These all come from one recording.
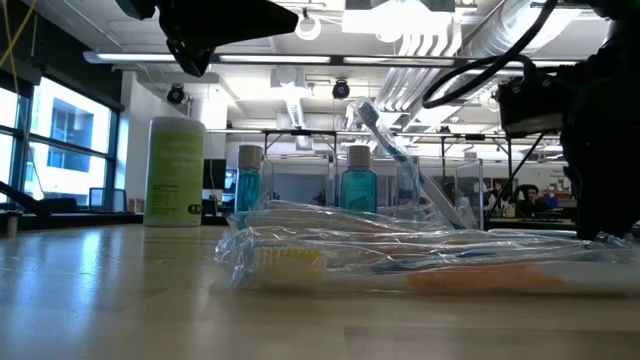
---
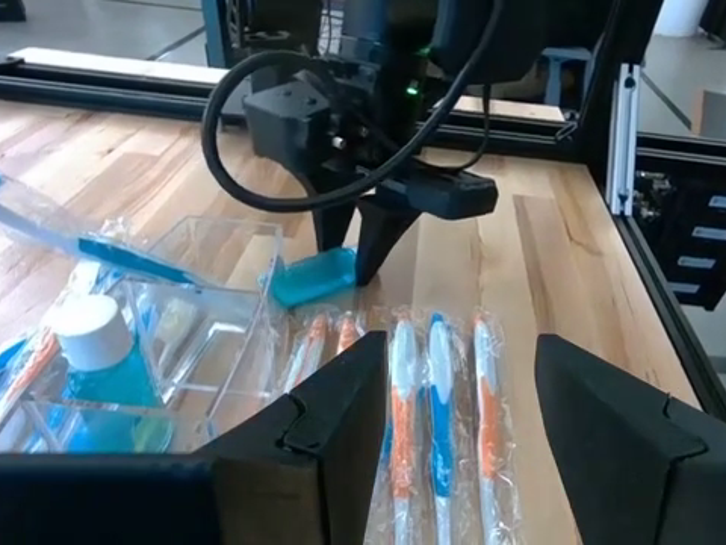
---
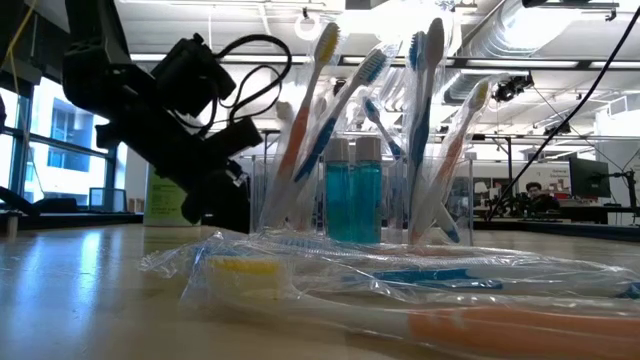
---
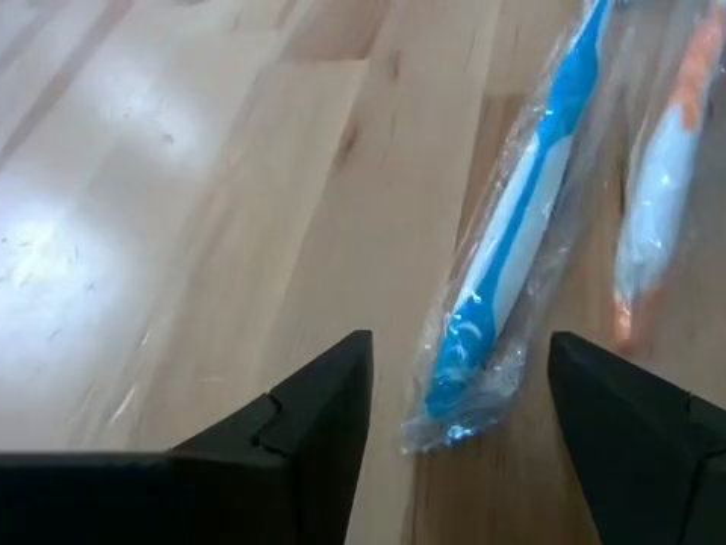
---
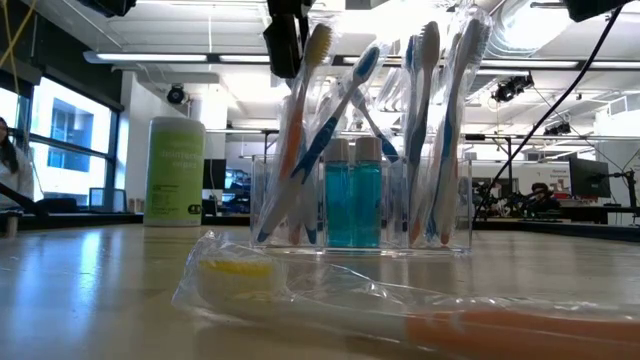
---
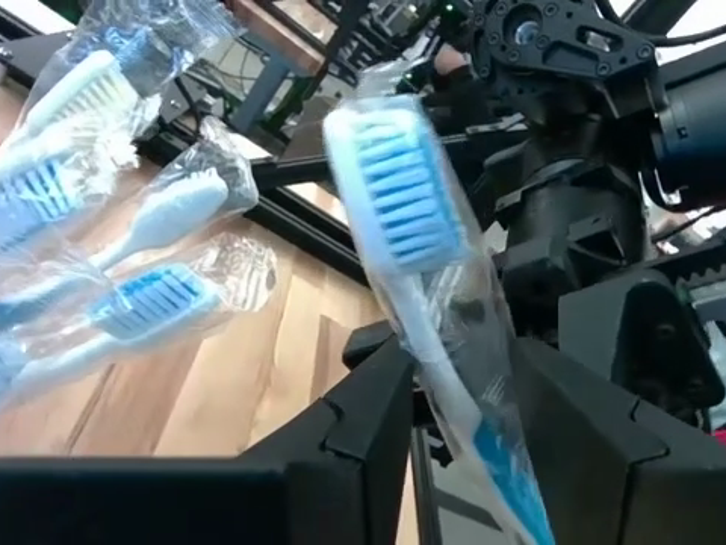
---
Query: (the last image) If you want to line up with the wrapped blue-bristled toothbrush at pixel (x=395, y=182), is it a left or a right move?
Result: For the wrapped blue-bristled toothbrush at pixel (x=395, y=182), it's left.
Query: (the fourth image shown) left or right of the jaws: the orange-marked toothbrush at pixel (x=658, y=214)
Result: Right.
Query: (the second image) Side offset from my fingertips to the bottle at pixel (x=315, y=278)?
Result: 8.0 centimeters left, roughly.
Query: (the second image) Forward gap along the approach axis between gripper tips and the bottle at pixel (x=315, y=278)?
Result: Something like 21.9 centimeters.
